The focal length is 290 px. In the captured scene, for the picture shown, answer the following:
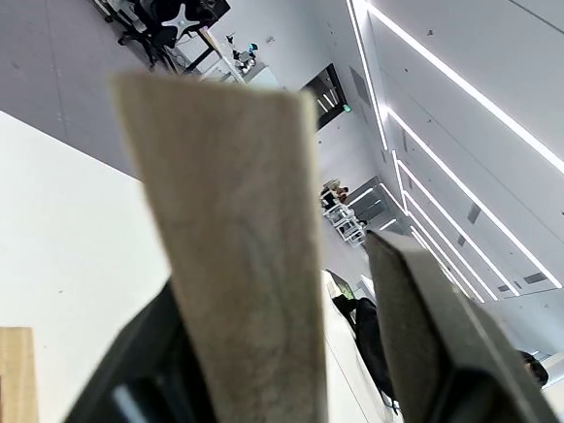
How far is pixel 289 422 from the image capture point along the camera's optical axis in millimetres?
67

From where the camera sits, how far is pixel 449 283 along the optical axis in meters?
0.07

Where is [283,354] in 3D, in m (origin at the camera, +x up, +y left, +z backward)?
(-0.031, 0.000, -0.062)

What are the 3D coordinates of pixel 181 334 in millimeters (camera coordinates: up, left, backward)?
(-25, 20, -58)

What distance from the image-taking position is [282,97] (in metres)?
0.05

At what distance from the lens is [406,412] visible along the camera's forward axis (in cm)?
6.7

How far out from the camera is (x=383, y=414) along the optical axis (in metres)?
0.73

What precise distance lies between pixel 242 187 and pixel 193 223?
12mm

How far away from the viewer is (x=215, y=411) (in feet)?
0.21

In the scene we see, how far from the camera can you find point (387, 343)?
0.08 meters

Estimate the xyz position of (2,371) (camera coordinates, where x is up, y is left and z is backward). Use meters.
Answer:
(-0.092, 0.161, -0.164)

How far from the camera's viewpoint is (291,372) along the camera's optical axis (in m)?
0.06

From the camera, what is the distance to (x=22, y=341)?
0.18 meters
